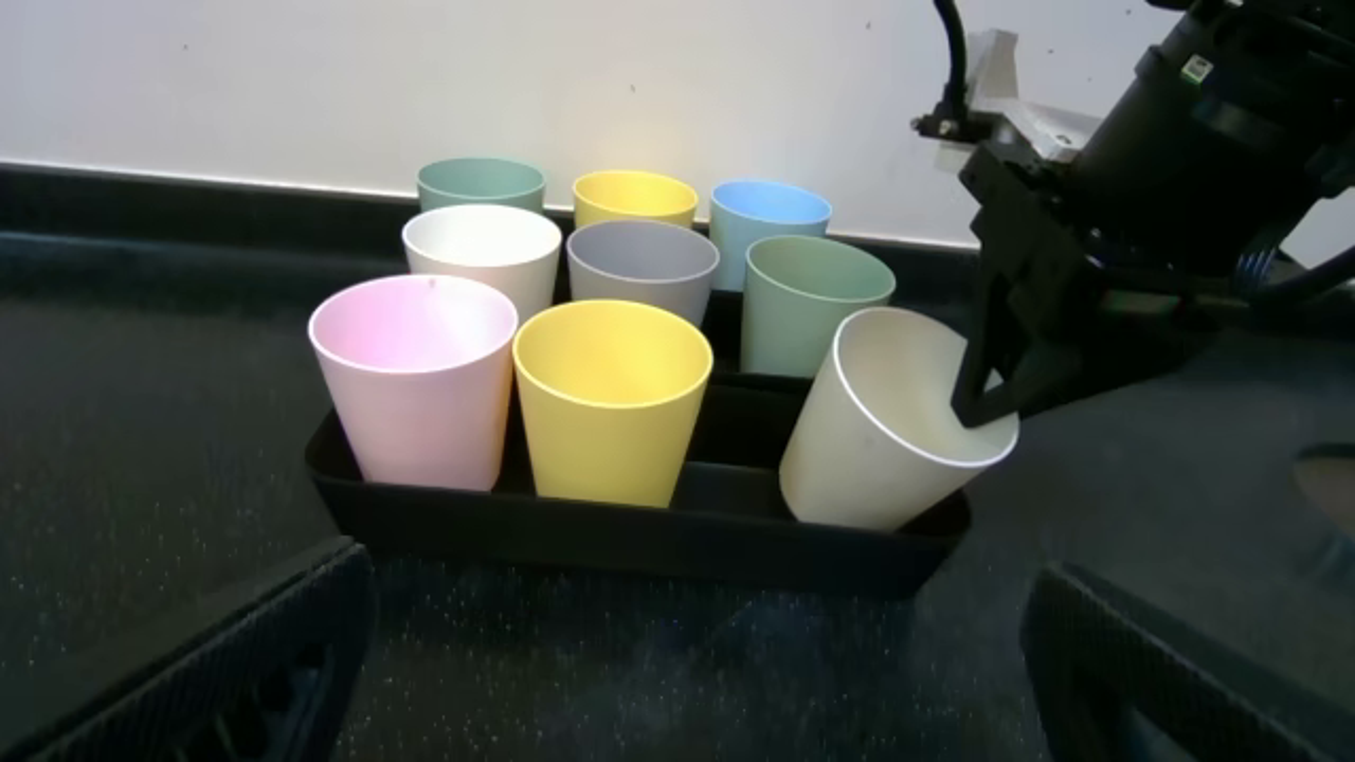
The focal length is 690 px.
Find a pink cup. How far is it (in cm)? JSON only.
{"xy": [416, 382], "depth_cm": 24.7}
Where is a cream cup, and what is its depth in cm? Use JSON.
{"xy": [873, 432], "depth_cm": 25.0}
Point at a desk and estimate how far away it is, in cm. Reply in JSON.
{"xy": [147, 424], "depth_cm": 34.0}
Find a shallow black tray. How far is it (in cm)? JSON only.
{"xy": [634, 538], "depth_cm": 28.3}
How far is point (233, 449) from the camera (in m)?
0.33
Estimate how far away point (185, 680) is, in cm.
6.5
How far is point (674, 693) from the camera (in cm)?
24.7
